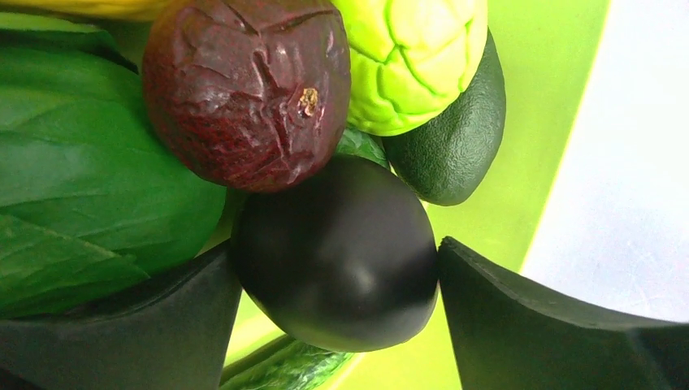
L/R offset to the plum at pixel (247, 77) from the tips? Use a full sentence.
The arm's lateral step to align the jaws with the plum at pixel (247, 77) is 1.8 centimetres to the left.
